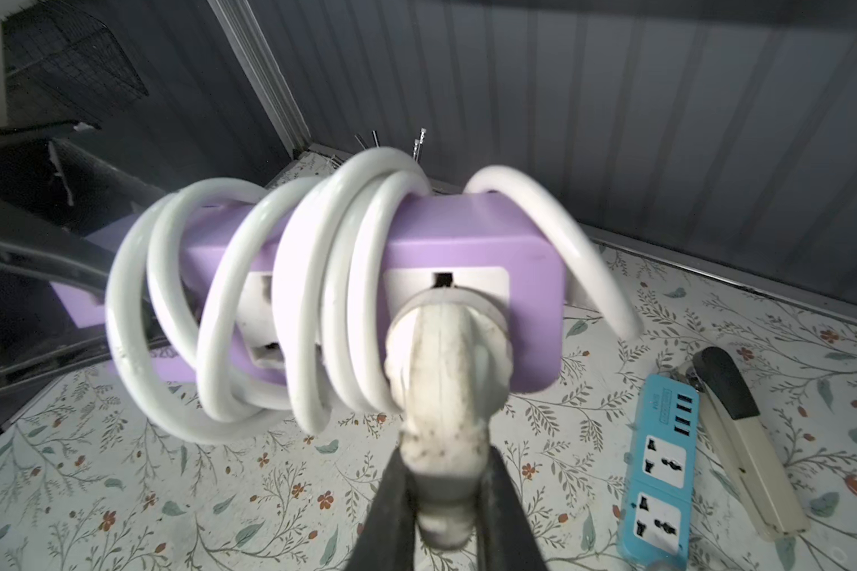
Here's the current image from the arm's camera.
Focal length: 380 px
Q1. Could you tell me whether the stapler near [748, 435] would fit into a gap 100 mm wide? Write 1 for yes and 0 for no.
A1. 1

Q2. Is the stapler near [748, 435] farther from the camera than the plug near [440, 367], or is it the other way around?
A2. stapler

Q3. Let me check the distance from the plug near [440, 367] to the stapler near [748, 435]. [millimetres] Leave out the unit.
A3. 394

